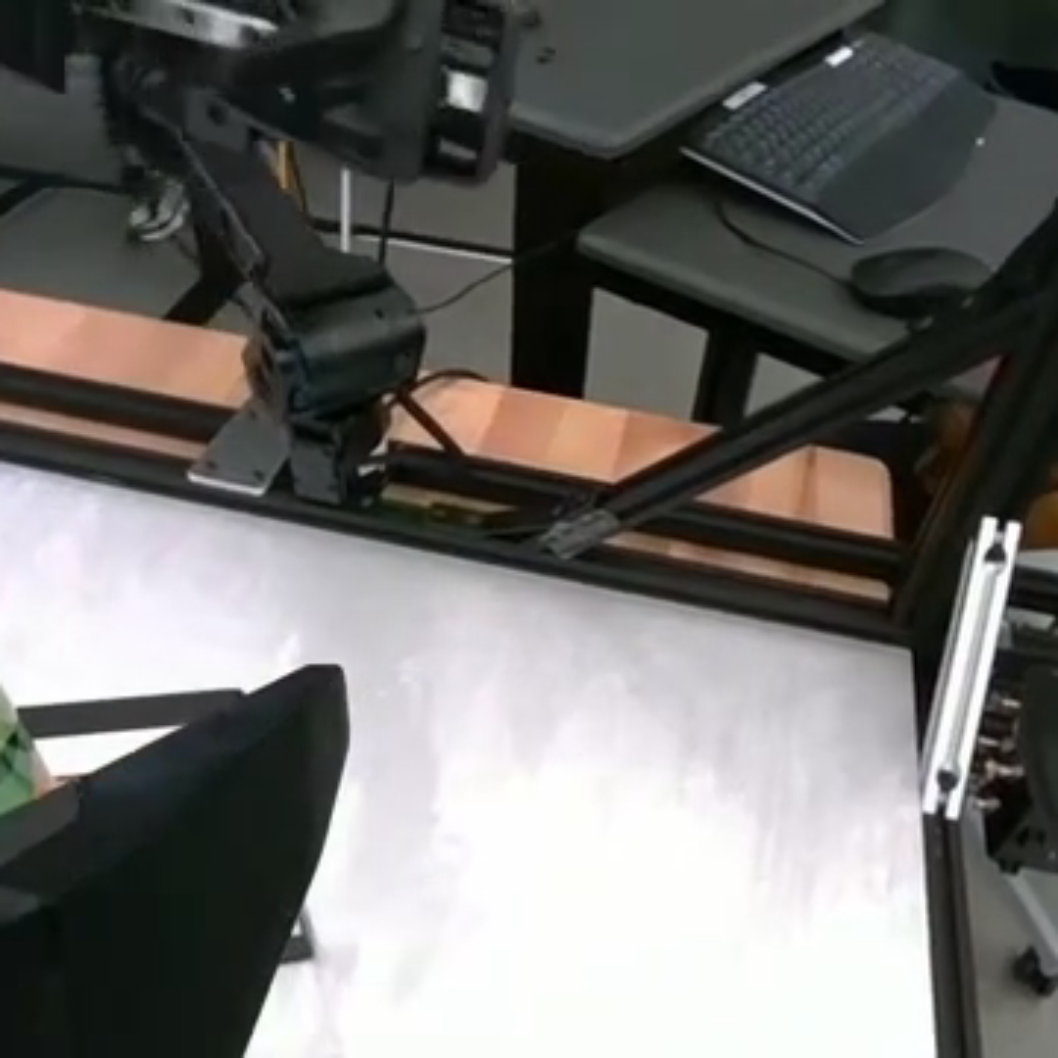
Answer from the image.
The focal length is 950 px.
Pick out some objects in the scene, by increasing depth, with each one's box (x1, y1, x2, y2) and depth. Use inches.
1. black computer mouse: [849, 247, 990, 320], 27.1 in
2. black keyboard: [685, 35, 993, 244], 33.7 in

